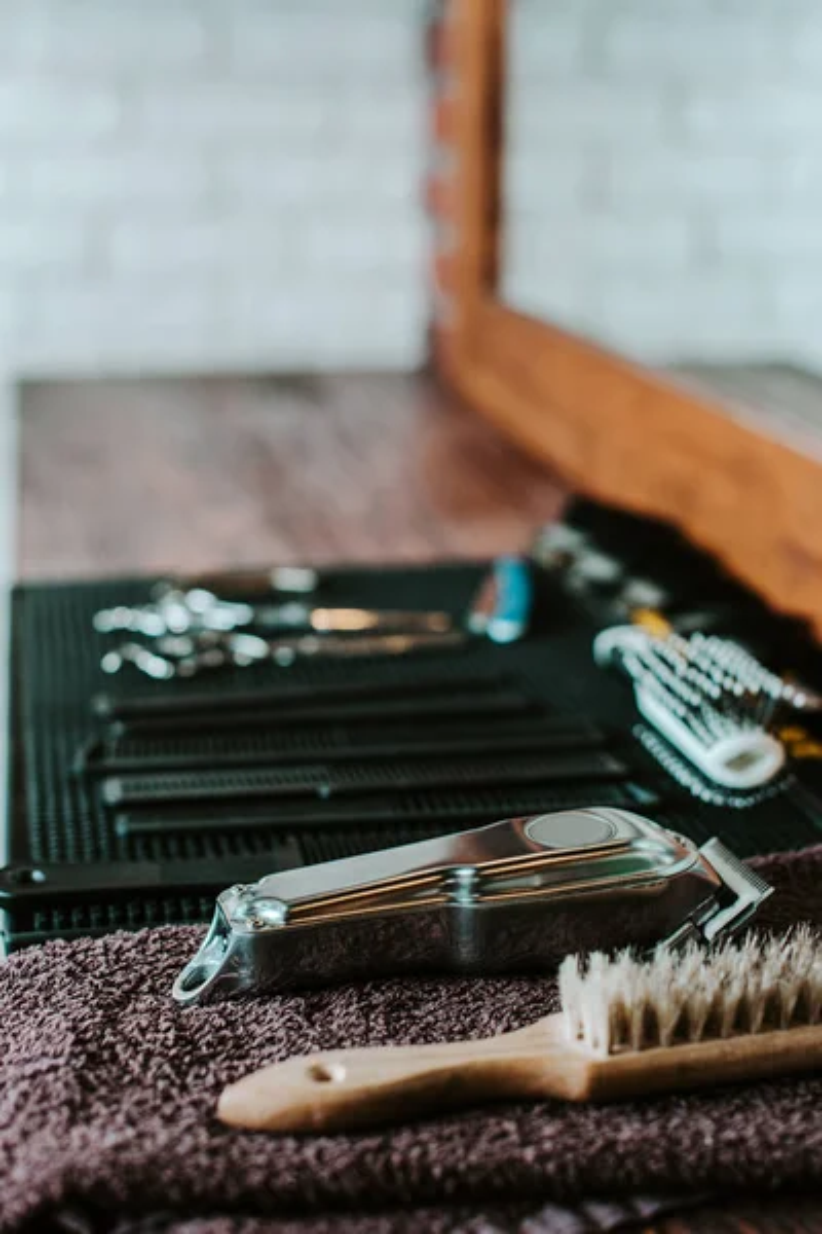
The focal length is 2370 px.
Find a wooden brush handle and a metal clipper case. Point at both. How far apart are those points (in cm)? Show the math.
Wooden brush handle: at (395, 1082), depth ≈ 62.7 cm
Metal clipper case: at (473, 903), depth ≈ 69.3 cm
Offset across the image ≈ 4.5 cm
Depth offset = 69.3 - 62.7 = 6.6 cm
Total distance = sqrt(offset across the image^2 + depth offset^2) = sqrt(4.5^2 + 6.6^2) = 8.0 cm
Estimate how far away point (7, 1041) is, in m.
0.668
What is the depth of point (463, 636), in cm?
102.3
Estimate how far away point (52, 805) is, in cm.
82.2
